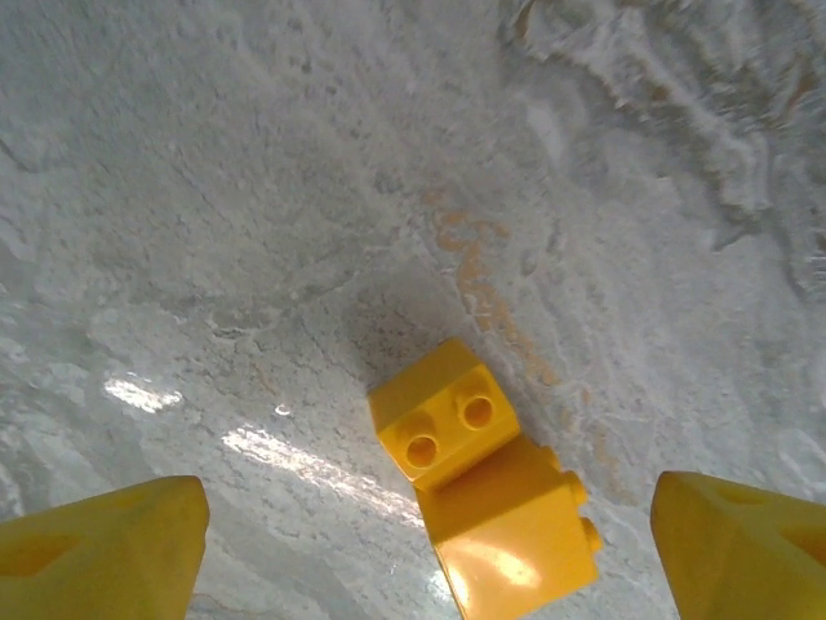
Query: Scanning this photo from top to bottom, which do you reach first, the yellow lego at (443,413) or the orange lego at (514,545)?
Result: the yellow lego
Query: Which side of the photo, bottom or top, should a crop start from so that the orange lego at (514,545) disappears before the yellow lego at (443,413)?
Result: bottom
